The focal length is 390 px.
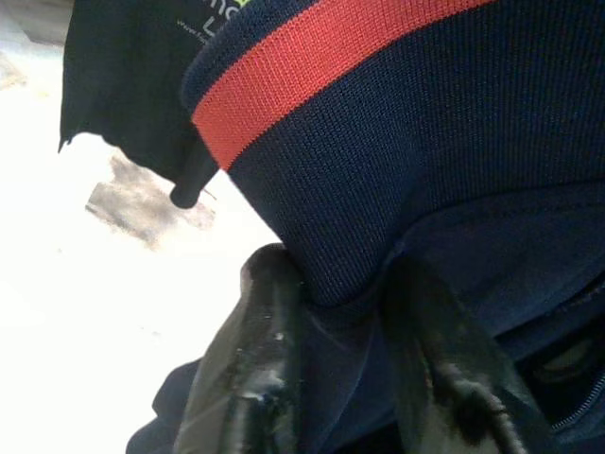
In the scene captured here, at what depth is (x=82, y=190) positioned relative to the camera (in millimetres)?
873

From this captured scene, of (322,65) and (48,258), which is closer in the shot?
(322,65)

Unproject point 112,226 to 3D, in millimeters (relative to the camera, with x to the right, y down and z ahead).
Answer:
(-430, -9, 855)

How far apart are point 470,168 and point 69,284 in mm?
840

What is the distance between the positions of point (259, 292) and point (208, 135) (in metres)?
0.035

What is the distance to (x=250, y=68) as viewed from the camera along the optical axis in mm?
71

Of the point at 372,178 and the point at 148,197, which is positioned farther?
the point at 148,197

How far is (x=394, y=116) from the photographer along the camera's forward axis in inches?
3.04

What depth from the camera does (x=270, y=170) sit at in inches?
2.98

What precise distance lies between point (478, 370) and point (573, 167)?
0.188 feet

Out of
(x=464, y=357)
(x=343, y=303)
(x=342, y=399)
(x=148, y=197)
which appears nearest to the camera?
(x=464, y=357)

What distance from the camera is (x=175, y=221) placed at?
93.3 centimetres

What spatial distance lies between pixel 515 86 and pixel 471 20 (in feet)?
0.054

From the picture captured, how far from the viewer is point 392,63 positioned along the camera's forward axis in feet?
0.244

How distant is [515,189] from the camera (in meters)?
0.090

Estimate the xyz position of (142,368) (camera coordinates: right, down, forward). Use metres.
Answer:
(-0.306, 0.261, 0.723)

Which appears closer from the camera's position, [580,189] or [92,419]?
[580,189]

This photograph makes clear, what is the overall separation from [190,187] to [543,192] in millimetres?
789

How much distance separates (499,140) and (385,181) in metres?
0.029

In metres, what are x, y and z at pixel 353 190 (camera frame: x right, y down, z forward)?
(0.010, -0.008, 0.075)

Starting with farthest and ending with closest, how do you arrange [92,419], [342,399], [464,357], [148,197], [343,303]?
1. [148,197]
2. [92,419]
3. [342,399]
4. [343,303]
5. [464,357]

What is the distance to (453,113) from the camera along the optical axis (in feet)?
0.266

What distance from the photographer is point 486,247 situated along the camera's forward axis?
3.86 inches
